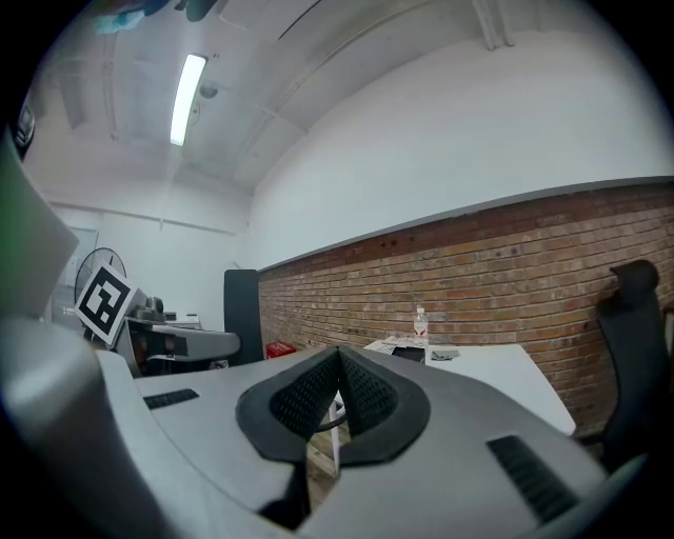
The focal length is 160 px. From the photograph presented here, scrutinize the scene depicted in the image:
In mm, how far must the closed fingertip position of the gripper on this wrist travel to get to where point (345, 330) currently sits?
1158

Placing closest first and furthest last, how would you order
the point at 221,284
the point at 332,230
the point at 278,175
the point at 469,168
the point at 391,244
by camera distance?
the point at 469,168, the point at 391,244, the point at 332,230, the point at 278,175, the point at 221,284

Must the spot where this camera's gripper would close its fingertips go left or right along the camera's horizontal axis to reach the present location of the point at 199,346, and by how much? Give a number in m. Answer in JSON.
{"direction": "left", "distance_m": 0.137}

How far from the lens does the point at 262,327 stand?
225.3cm

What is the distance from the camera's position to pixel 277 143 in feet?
6.26

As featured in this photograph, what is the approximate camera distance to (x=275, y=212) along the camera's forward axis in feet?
6.35

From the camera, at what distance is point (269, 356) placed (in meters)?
1.53

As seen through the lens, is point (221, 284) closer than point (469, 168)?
No

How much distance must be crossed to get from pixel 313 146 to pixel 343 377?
81.19 inches

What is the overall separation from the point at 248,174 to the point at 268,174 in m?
0.42

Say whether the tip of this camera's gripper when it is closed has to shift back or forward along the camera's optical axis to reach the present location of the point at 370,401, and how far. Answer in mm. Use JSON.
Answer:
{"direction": "back", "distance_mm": 40}

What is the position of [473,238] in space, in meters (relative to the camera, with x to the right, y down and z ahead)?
(0.706, -0.157, 0.676)

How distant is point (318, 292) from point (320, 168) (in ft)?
3.84

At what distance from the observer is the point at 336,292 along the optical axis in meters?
1.29

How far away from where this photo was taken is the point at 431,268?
2.692 ft

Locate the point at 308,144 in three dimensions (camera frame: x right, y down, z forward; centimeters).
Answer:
(-35.7, -149.3, 162.0)

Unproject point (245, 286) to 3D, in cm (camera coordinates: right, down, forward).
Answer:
(-12.6, 2.5, 20.1)

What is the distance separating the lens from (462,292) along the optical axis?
694 mm

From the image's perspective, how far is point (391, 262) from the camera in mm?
992

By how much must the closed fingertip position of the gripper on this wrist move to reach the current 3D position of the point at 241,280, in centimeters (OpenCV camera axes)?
(-12.6, -3.6, 9.5)

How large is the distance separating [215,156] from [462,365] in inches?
142.88

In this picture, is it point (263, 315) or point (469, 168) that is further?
point (263, 315)

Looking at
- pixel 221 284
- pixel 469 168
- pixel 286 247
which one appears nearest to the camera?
pixel 469 168

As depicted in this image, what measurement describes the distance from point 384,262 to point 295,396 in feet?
3.35

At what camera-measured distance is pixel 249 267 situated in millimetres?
2453

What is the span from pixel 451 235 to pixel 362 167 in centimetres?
75.3

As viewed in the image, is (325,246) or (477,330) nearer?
(477,330)
